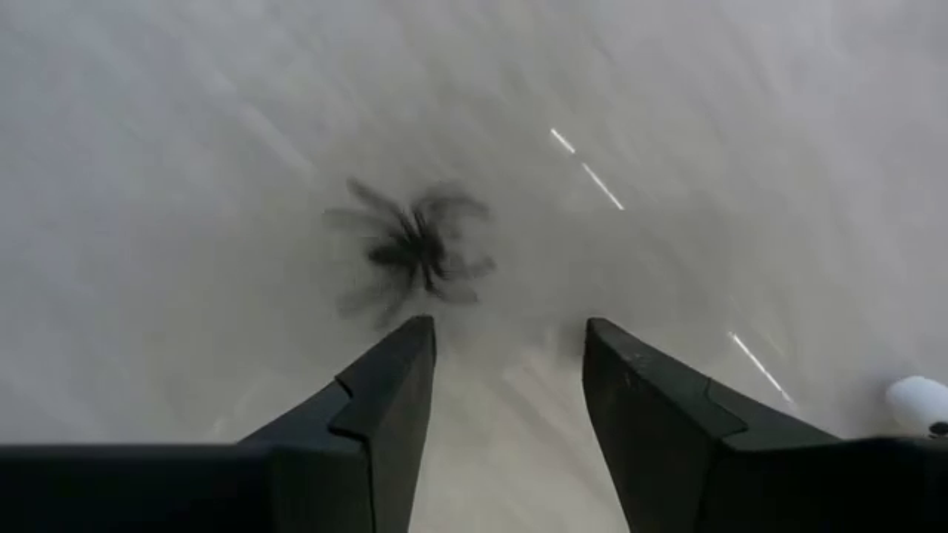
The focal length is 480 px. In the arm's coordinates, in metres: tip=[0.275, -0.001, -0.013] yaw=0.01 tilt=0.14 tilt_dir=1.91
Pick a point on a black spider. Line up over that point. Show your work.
Black spider: pixel (416, 250)
Where the gripper would land: (516, 347)
Offset right in the picture ≈ -0.021 m
Offset up in the picture ≈ 0.024 m
Picture right, in the arm's axes = (cos(yaw), sin(yaw)) = (cos(0.01), sin(0.01)) = (1.000, 0.010)
Picture up, in the arm's axes = (-sin(yaw), cos(yaw)) = (-0.010, 1.000)
Move = offset right · picture right + offset up · picture up = -0.021 · (1.000, 0.010) + 0.024 · (-0.010, 1.000) = (-0.021, 0.024) m
New position = tip + move = (0.275, -0.001) + (-0.021, 0.024) = (0.254, 0.023) m
Length of the move = √((-0.021)² + 0.024²) = 0.032 m
Lined up before moving (within 0.02 m)? 0.032 ≥ 0.02, so no
